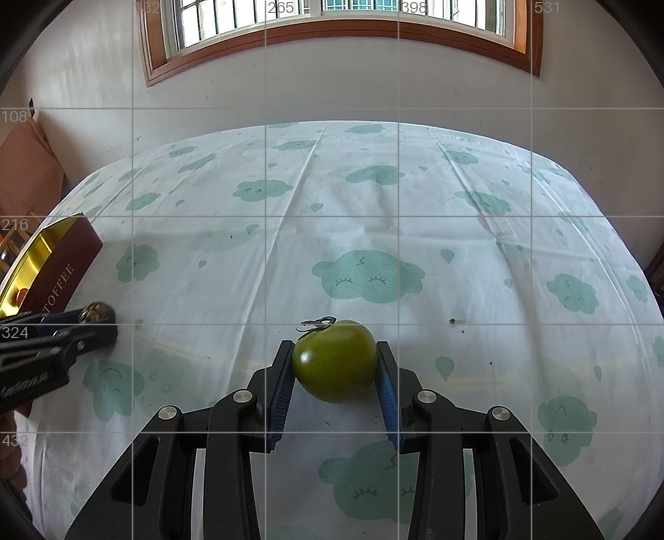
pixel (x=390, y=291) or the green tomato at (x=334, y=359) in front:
the green tomato at (x=334, y=359)
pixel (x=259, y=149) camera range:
31.9 cm
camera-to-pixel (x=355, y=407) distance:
10.8 cm
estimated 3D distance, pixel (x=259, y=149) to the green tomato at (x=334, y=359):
32.9 cm
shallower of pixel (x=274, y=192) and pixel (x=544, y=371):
pixel (x=544, y=371)
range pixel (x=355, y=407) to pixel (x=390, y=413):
3.3 cm
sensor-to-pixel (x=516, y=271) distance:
15.6 cm
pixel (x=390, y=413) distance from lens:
7.8 cm
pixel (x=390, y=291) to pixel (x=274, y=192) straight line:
15.1 cm
